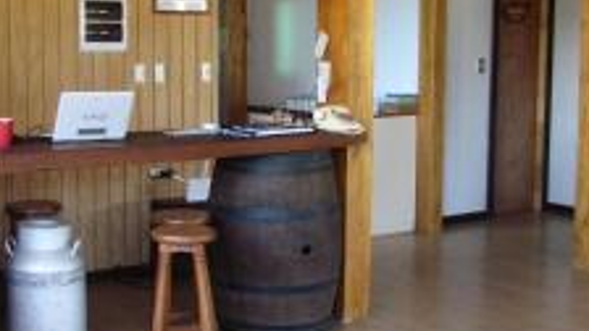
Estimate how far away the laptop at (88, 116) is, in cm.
406.2
